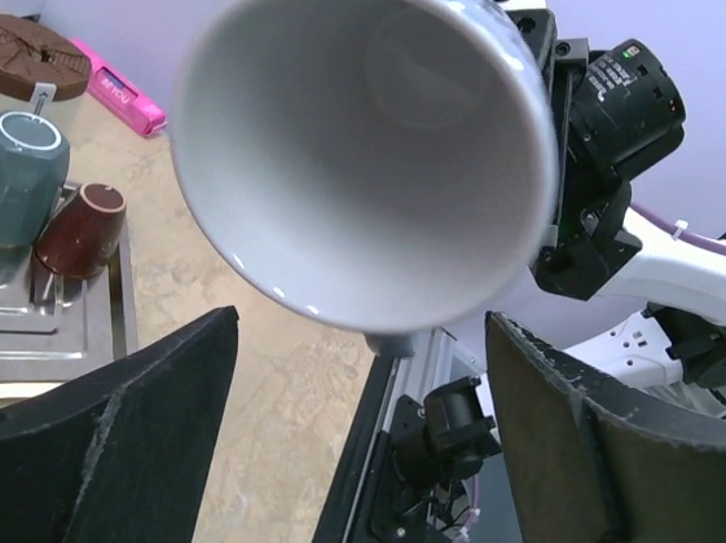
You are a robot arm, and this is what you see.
> If a printed copy of the photo were rotated by 180 degrees once, where would the tray at (40, 329) be, left or right?
right
> If you were aiming the camera, would you swing it left or right to put the dark mug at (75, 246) dead centre?
left
> Would you disagree or agree with calling it a mistake to say the dark mug is right of the gripper from the camera's view?
agree
